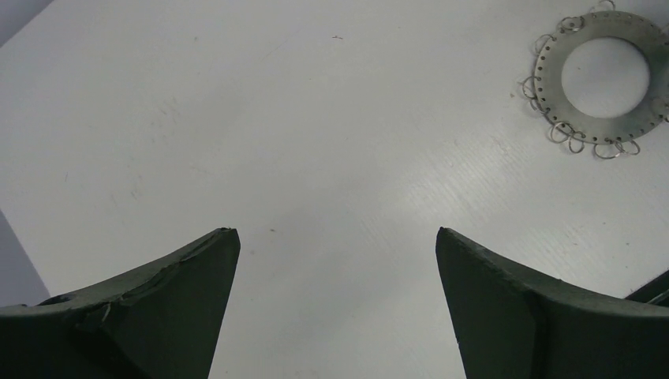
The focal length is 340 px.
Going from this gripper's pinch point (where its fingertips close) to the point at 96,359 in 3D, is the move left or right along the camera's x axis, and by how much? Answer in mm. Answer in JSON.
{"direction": "left", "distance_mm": 44}

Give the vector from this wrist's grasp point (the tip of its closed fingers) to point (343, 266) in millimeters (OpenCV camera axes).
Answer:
(7, 65, 239)

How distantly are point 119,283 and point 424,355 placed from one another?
0.36m

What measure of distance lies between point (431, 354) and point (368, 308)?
8.2cm

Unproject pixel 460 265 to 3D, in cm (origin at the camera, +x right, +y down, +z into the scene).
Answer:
(4.2, 2.5, 11.8)

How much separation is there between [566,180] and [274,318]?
1.156 feet

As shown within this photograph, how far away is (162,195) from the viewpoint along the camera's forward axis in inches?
16.99

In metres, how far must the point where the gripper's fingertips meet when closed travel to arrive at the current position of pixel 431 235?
0.24

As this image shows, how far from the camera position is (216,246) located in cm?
12.3

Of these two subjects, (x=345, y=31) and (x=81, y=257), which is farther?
(x=81, y=257)

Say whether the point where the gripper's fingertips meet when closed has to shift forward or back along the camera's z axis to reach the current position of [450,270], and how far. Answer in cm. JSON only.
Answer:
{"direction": "back", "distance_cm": 2.0}

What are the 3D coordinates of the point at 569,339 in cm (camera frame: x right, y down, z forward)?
(4.2, 2.7, 6.2)

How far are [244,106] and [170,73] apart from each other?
0.368 ft

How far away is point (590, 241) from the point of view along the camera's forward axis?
341 millimetres

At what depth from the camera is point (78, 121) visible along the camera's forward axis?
1.498 feet

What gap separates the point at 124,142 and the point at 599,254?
567 millimetres

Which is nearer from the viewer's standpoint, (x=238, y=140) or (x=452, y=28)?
(x=452, y=28)

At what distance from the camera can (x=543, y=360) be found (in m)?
0.07

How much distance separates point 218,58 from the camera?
0.42 m

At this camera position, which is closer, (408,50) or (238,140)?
(408,50)

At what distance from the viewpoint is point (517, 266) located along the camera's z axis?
3.88 inches

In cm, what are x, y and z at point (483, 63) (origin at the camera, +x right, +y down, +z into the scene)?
(15.4, -13.7, 36.2)

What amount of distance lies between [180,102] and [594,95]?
1.532 ft

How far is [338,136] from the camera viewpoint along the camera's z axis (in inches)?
15.39

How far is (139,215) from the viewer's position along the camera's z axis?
438 mm
